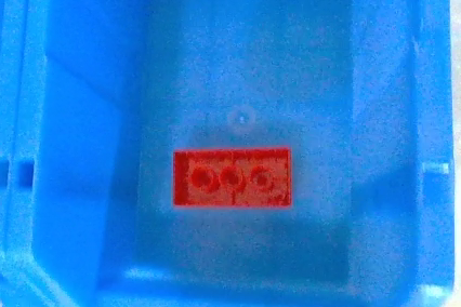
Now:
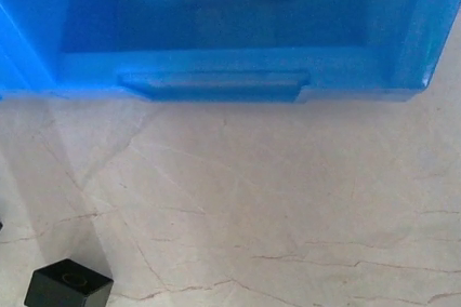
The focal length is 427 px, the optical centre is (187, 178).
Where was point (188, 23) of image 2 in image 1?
[198, 235]
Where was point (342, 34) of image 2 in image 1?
[328, 256]
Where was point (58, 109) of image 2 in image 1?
hidden
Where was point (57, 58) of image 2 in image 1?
[94, 296]
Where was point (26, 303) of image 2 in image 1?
out of view
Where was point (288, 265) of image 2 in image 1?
out of view
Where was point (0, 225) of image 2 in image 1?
out of view
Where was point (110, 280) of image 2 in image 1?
out of view
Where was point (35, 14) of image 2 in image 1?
[80, 274]
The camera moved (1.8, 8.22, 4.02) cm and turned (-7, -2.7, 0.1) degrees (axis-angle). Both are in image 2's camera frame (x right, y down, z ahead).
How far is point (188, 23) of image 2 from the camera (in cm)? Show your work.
Match in image 1: (198, 235)
Lens distortion: small
With the camera's turn undone = (198, 235) rotated by (7, 2.7, -0.1) degrees = (218, 183)
Shift in y = 183 − 23 = 160 px
Pixels from centre = 183 − 178 = 5 px
Depth = (focal length × move down − pixels from centre × move ahead) / shift = (427 × 8.22 − 5 × 4.02) / 160 = (3509.94 − 20.1) / 160 = 3489.84 / 160 = 21.8 cm
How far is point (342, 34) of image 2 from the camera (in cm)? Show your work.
Match in image 1: (328, 256)
Lens distortion: small
With the camera's turn undone = (328, 256) rotated by (7, 2.7, -0.1) degrees = (349, 204)
Shift in y = 204 − 34 = 170 px
Pixels from centre = 204 − 178 = 26 px
Depth = (focal length × move down − pixels from centre × move ahead) / shift = (427 × 8.22 − 26 × 4.02) / 170 = (3509.94 − 104.52) / 170 = 3405.42 / 170 = 20.0 cm
